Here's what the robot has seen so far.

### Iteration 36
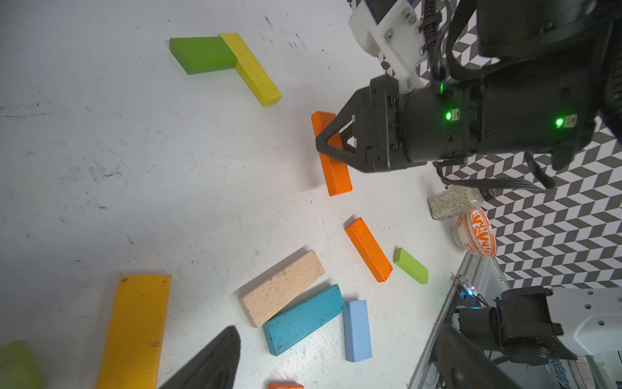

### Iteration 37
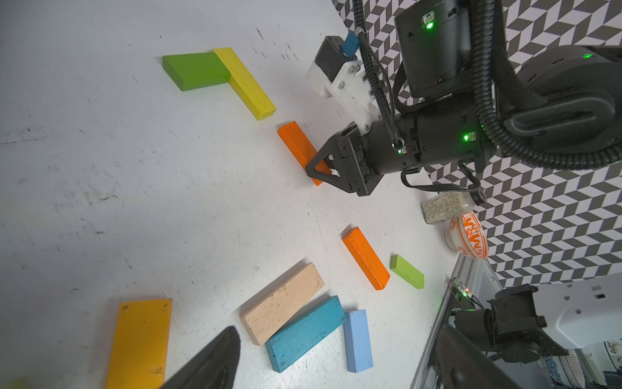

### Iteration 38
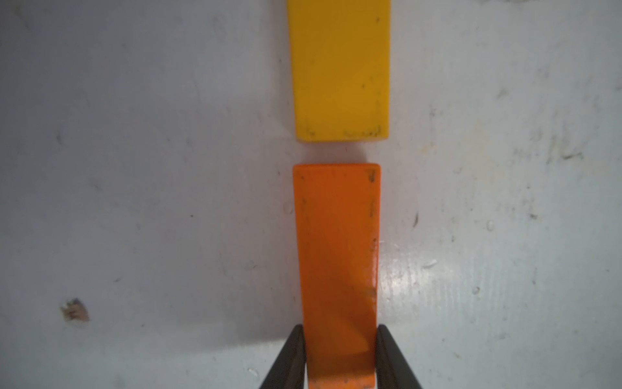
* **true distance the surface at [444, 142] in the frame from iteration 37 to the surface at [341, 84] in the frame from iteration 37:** 11.1cm

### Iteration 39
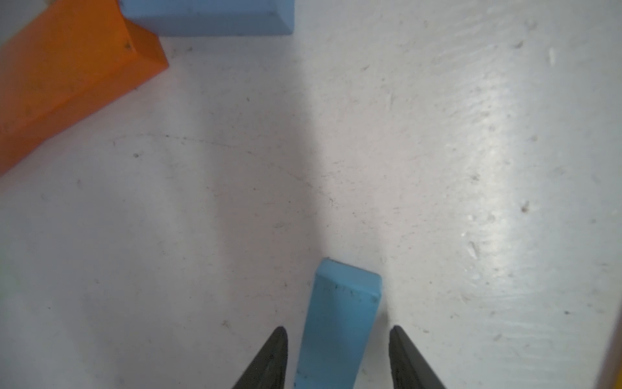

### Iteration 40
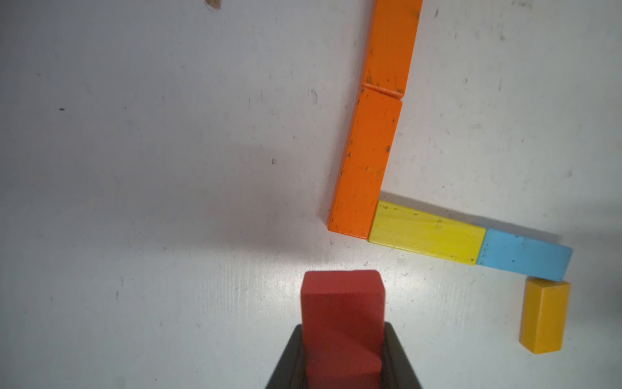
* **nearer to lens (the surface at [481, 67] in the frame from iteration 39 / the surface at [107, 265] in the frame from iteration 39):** The surface at [481, 67] in the frame from iteration 39
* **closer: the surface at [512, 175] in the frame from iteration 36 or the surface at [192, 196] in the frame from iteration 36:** The surface at [192, 196] in the frame from iteration 36
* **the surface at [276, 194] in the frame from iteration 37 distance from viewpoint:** 26.9cm
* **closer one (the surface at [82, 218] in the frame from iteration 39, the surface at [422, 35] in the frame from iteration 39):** The surface at [422, 35] in the frame from iteration 39
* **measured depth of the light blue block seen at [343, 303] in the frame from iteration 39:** 8.7cm
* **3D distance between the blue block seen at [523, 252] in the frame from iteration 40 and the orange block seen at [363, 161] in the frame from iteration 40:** 14.4cm
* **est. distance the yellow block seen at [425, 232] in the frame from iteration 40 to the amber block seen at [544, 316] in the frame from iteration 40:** 13.5cm
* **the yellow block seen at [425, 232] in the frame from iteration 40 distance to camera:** 15.6cm
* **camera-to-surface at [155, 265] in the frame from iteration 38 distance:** 8.6cm
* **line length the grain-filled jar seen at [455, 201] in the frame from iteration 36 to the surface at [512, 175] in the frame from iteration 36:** 21.6cm
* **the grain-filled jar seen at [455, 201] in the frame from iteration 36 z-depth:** 43.0cm
